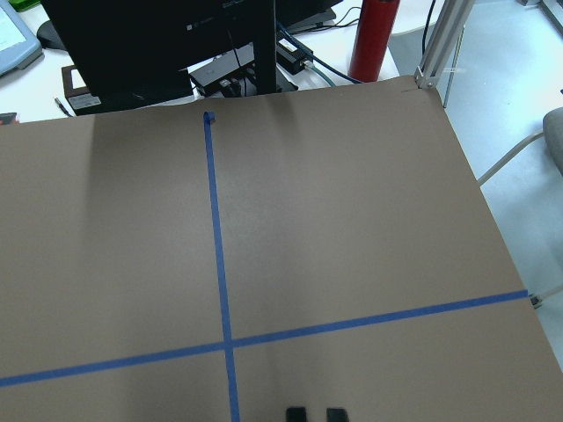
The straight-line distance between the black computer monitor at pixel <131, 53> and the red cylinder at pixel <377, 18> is forty-two centimetres.
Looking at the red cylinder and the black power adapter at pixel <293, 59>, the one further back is the black power adapter.
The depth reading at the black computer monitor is sixty-one centimetres.
